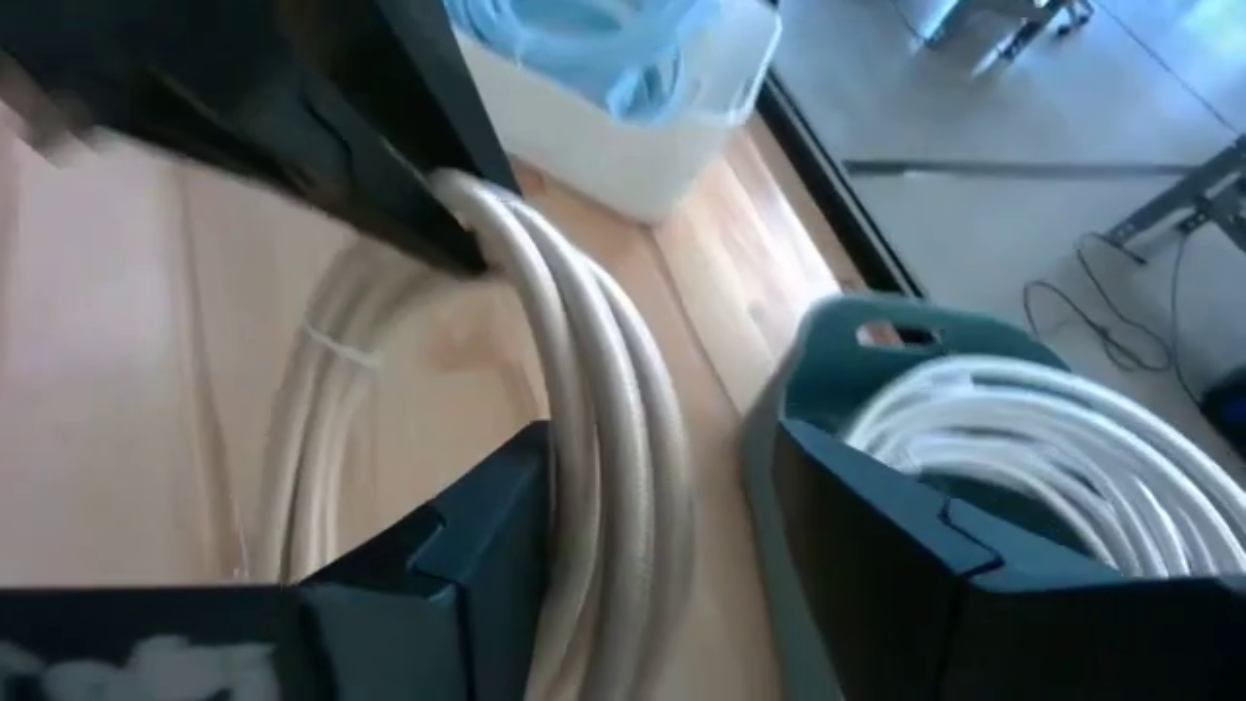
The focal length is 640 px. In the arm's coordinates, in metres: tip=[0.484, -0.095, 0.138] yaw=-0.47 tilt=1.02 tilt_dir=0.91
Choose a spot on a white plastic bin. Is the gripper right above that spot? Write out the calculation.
White plastic bin: at (629, 164)
Where the gripper would land: (531, 632)
Offset right in the picture ≈ 0.024 m
Offset up in the picture ≈ 0.209 m
Picture right, in the arm's axes = (cos(yaw), sin(yaw)) = (cos(-0.47), sin(-0.47)) = (0.892, -0.453)
Picture up, in the arm's axes = (-sin(yaw), cos(yaw)) = (0.453, 0.892)
Move = offset right · picture right + offset up · picture up = 0.024 · (0.892, -0.453) + 0.209 · (0.453, 0.892) = (0.116, 0.176) m
New position = tip + move = (0.484, -0.095) + (0.116, 0.176) = (0.600, 0.081) m
Length of the move = √(0.116² + 0.176²) = 0.211 m
Lined up (within 0.02 m)? 0.211 ≥ 0.02, so no
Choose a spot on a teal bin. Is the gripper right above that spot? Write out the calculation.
Teal bin: at (838, 368)
Where the gripper would land: (531, 632)
Offset right in the picture ≈ 0.125 m
Offset up in the picture ≈ 0.113 m
Picture right, in the arm's axes = (cos(yaw), sin(yaw)) = (cos(-0.47), sin(-0.47)) = (0.892, -0.453)
Picture up, in the arm's axes = (-sin(yaw), cos(yaw)) = (0.453, 0.892)
Move = offset right · picture right + offset up · picture up = 0.125 · (0.892, -0.453) + 0.113 · (0.453, 0.892) = (0.163, 0.044) m
New position = tip + move = (0.484, -0.095) + (0.163, 0.044) = (0.647, -0.051) m
Length of the move = √(0.163² + 0.044²) = 0.169 m
Lined up (within 0.02 m)? 0.169 ≥ 0.02, so no
